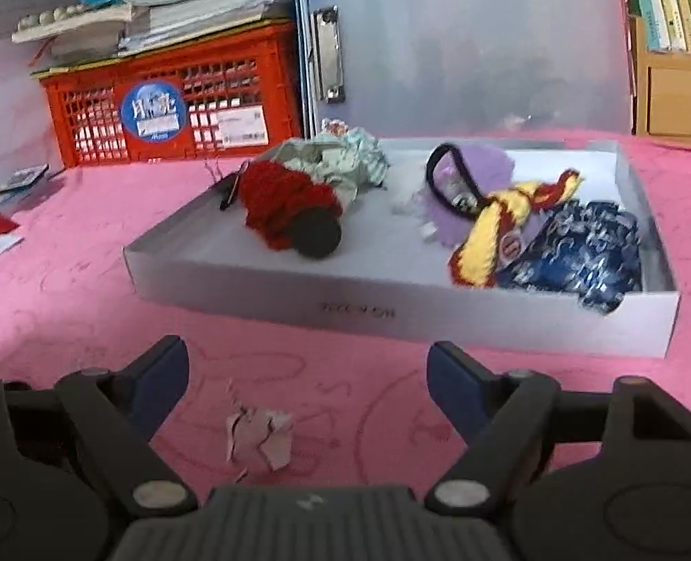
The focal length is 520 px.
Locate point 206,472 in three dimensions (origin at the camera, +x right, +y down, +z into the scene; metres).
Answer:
(-0.052, 0.075, 0.185)

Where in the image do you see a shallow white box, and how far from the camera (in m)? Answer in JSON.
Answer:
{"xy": [389, 312], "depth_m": 0.234}

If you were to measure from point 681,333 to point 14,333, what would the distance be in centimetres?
37.9

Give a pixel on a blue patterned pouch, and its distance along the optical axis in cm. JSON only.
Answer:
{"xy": [583, 253], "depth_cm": 23.3}

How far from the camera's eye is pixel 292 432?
19.9 centimetres

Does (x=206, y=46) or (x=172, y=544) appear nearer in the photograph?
(x=172, y=544)

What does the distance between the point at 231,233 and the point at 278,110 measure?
0.729ft

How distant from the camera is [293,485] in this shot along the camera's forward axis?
0.177m

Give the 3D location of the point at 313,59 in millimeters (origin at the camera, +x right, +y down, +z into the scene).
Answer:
(-30, -219, 480)

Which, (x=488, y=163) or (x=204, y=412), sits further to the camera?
(x=488, y=163)

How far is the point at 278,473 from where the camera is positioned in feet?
0.602

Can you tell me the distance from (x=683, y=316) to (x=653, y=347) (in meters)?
0.045

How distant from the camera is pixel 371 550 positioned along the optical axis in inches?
1.89

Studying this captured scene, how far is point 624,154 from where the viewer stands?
13.11 inches

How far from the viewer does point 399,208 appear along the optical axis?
1.175ft

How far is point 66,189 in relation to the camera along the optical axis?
0.553 m

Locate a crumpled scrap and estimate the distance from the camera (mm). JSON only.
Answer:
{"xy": [260, 436], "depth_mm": 195}

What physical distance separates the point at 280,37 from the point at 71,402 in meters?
0.497

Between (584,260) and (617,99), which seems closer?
(584,260)

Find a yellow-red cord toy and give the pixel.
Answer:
(500, 225)

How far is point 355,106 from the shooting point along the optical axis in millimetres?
494
